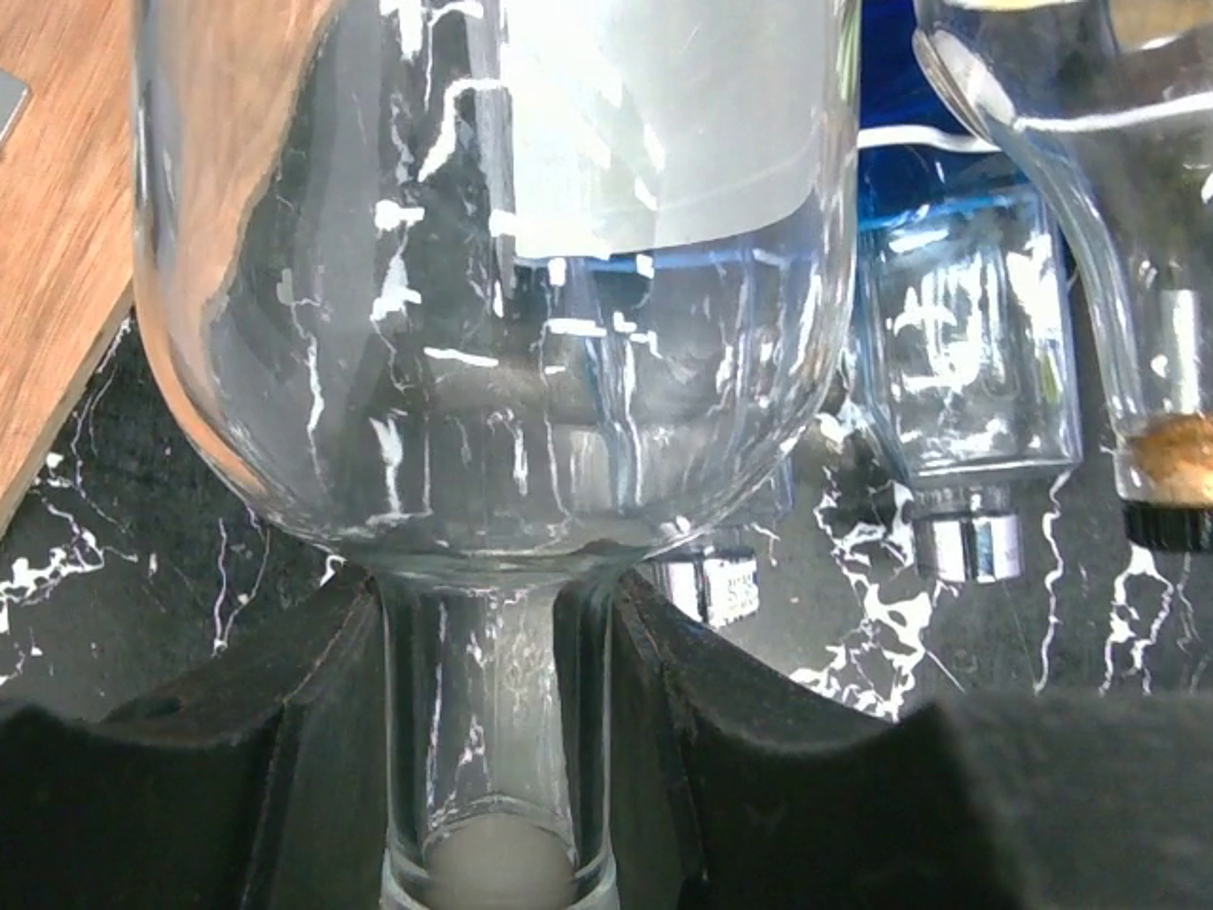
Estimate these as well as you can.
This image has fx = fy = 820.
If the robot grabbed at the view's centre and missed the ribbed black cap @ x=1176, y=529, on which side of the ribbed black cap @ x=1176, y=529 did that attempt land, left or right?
Left.
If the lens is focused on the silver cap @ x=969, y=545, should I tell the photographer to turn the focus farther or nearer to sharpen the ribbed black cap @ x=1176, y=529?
Nearer.
